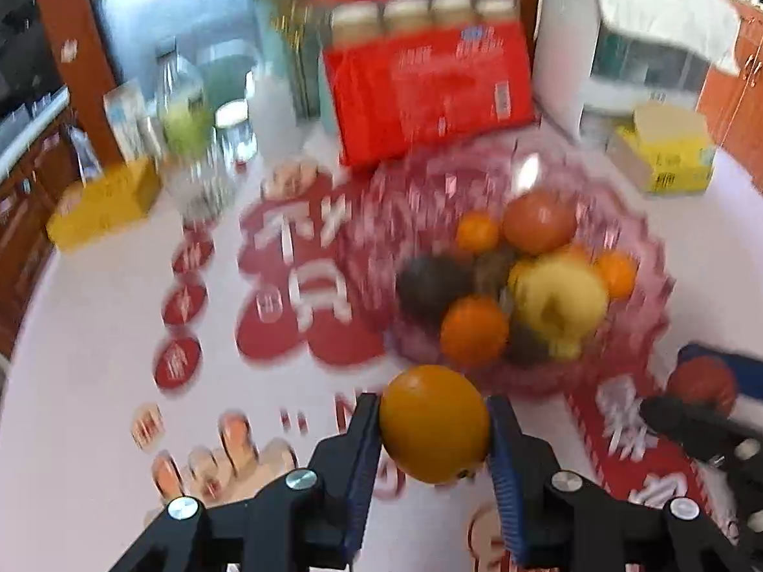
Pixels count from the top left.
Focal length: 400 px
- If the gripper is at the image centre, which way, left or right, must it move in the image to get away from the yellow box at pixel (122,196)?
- right
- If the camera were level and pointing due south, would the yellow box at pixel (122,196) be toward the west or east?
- east
